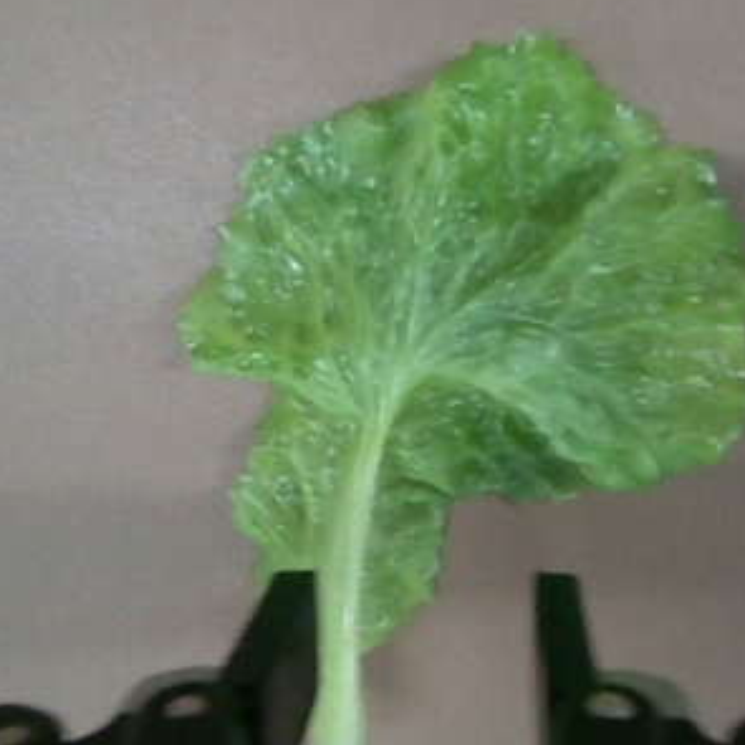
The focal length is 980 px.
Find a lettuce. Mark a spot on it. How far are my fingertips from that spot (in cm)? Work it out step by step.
Where the fingertips would meet: pixel (421, 664), depth ≈ 16.4 cm
Lettuce: pixel (483, 284), depth ≈ 22.8 cm
Forward = object depth − fingertip depth = 22.8 − 16.4 = 6.4 cm
Right of the fingertips ≈ 1.1 cm
Down from the fingertips ≈ -6.5 cm
Total distance = √(forward² + right² + down²) = √(6.4² + 1.1² + (-6.5)²) = 9.2 cm
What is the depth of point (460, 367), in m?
0.224
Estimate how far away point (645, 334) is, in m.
0.224
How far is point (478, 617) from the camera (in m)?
0.250
